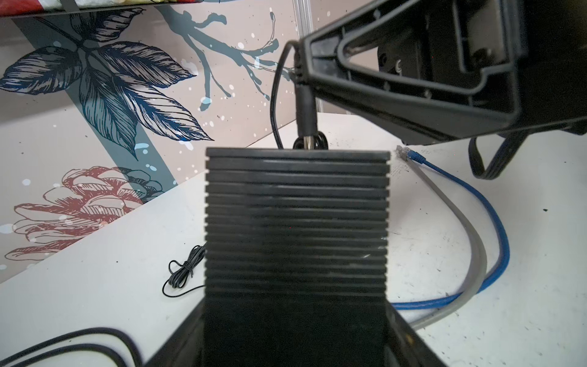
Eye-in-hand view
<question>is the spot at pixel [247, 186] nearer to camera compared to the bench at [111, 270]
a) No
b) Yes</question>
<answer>b</answer>
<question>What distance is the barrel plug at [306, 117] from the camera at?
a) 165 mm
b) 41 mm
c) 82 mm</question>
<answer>c</answer>
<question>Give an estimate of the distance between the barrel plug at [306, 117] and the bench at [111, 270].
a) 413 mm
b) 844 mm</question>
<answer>a</answer>
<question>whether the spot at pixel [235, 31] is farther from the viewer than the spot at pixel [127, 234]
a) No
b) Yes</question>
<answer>b</answer>
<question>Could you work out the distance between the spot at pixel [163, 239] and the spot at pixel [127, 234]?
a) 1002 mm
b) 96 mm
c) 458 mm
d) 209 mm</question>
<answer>b</answer>
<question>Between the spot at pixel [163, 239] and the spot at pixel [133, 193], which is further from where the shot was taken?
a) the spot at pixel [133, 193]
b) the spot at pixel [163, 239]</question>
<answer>a</answer>
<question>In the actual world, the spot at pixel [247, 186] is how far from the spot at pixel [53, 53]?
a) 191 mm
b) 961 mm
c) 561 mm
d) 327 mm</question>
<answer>c</answer>
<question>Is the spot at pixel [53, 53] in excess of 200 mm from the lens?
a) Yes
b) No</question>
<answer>a</answer>
